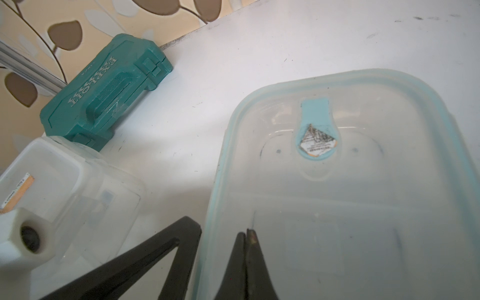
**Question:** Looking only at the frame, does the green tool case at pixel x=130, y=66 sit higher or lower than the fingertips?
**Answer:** Higher.

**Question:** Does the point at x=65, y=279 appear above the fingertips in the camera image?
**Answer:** No.

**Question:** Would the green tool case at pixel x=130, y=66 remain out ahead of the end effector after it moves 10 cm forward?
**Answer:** Yes.

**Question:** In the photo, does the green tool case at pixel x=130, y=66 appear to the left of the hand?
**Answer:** Yes.

